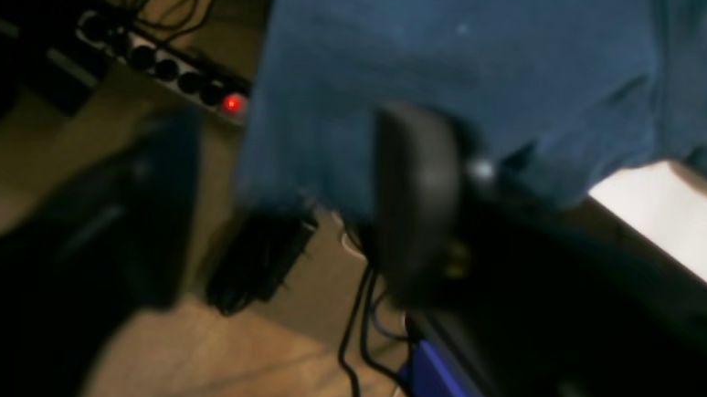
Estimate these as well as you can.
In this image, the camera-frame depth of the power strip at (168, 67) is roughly 29.4 inches.
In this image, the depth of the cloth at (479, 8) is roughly 6.9 inches.
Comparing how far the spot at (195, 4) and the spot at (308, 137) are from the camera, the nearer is the spot at (308, 137).
